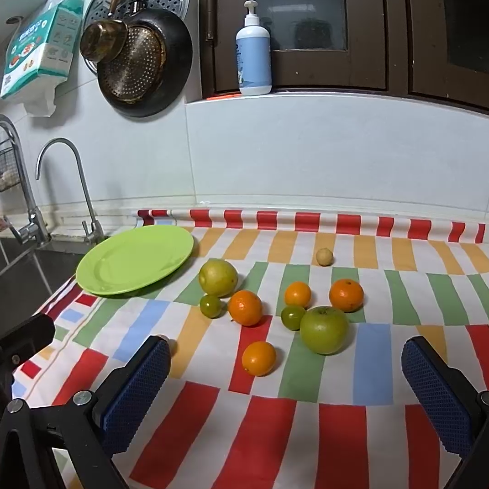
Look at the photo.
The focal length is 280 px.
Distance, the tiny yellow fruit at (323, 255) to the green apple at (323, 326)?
Approx. 17 centimetres
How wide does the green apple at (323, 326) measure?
Approx. 5 centimetres
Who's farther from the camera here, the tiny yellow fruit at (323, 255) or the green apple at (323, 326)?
The tiny yellow fruit
